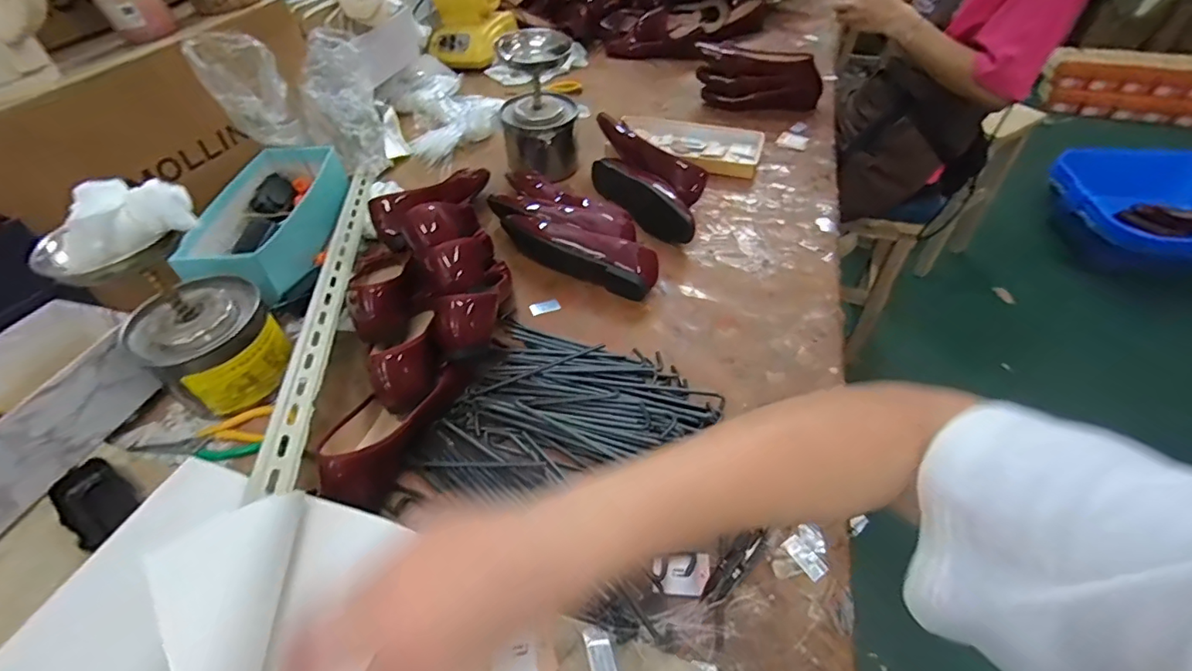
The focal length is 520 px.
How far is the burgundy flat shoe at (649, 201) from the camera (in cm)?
86.2
